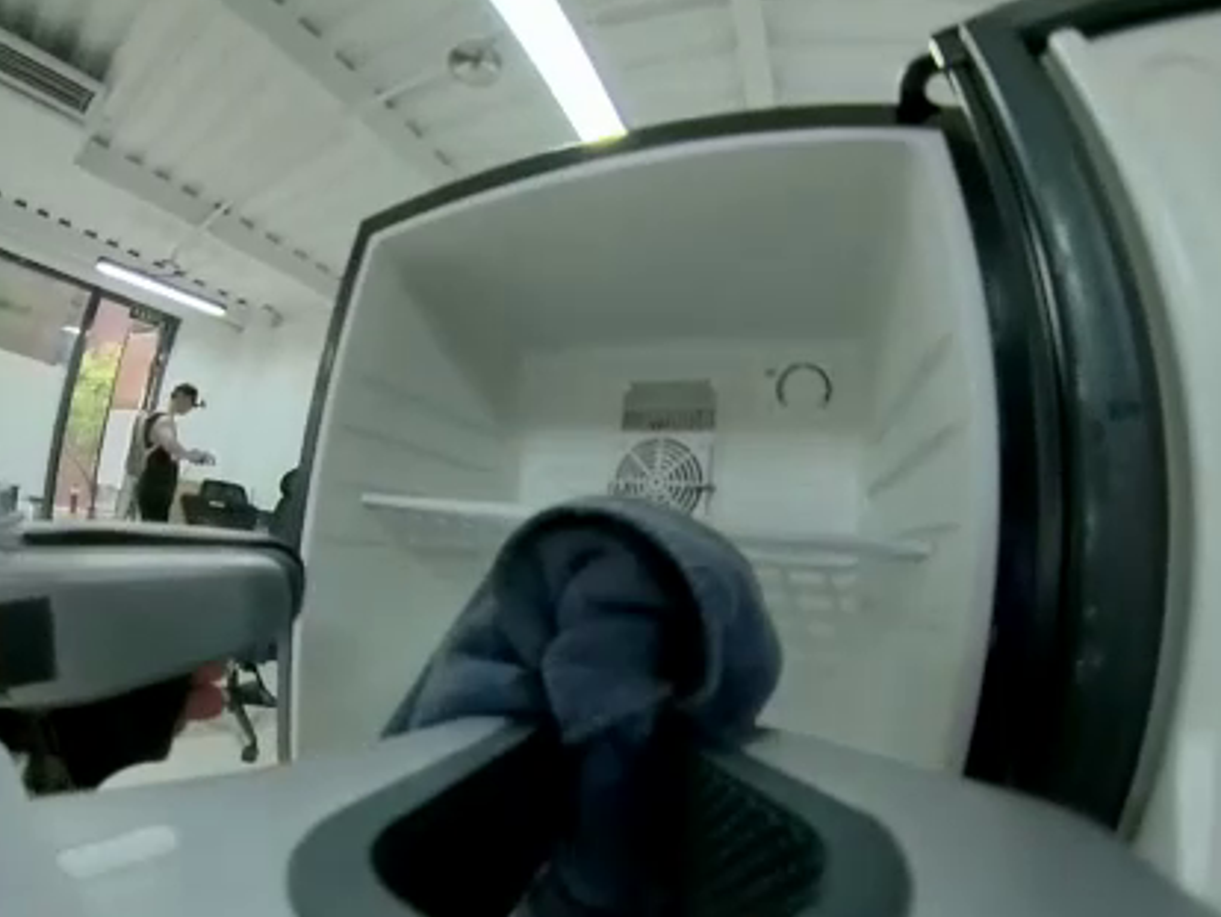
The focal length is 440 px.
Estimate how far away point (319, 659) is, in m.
0.276
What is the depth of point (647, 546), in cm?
9.7
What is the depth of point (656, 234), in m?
0.264
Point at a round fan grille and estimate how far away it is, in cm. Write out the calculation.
Position in the image: (662, 470)
Opposite edges: (620, 460), (706, 482)
Size in pixels = sqrt((706 - 620)**2 + (482 - 460)**2) = 89 px
True size ~ 8.0 cm
Depth = focal length * true size / size in pixels = 440 * 8.0 / 89 = 39.6 cm
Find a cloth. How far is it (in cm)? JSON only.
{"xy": [614, 626], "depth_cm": 9.7}
